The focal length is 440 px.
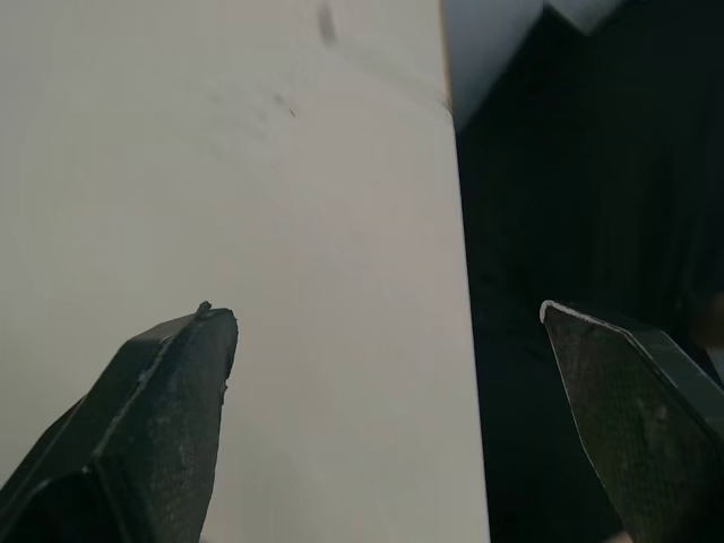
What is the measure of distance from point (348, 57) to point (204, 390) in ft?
1.080

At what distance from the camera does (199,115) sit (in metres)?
0.229

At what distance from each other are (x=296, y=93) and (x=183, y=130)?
9.3 centimetres

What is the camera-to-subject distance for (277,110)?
0.266 meters

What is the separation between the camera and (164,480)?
6.3cm

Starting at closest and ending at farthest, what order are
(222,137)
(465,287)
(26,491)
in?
(26,491) < (222,137) < (465,287)

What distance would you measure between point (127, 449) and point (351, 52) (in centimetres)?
35.6

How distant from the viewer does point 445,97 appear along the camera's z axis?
0.403 metres

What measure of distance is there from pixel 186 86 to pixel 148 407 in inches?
8.71

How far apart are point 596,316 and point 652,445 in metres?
0.025

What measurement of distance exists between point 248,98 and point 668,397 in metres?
0.253

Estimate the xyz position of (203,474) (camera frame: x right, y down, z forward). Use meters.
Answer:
(-0.028, 0.035, 0.075)

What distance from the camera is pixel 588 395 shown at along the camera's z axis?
0.273ft

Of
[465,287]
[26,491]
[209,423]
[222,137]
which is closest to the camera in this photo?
[26,491]

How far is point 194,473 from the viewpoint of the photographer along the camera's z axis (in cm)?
7.2

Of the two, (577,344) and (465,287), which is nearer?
(577,344)

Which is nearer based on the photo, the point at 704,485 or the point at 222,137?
the point at 704,485

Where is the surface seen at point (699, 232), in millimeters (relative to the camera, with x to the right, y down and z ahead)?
(386, -46, 508)

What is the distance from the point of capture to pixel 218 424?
8.8 centimetres

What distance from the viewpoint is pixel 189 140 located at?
21.6cm

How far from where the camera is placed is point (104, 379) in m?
0.063

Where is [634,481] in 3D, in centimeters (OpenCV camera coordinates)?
(4.2, 3.3, 6.9)

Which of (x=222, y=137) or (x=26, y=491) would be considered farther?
(x=222, y=137)
